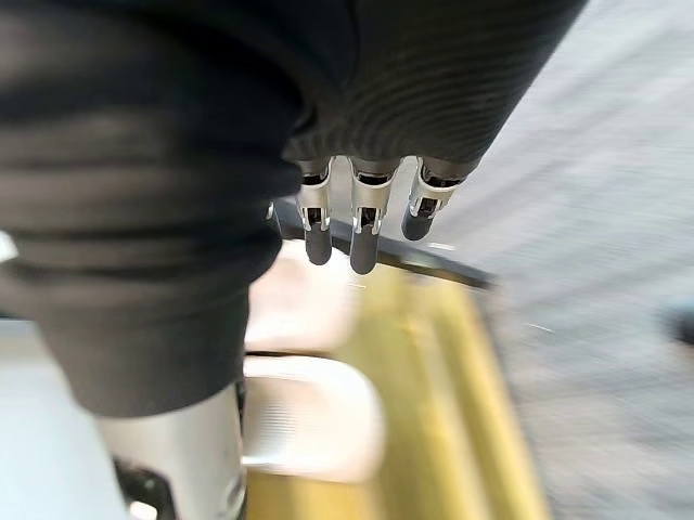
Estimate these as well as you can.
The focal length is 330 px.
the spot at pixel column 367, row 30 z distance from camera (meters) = 0.04
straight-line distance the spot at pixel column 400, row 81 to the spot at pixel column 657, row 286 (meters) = 0.58
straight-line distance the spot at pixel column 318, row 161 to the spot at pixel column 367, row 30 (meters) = 0.06
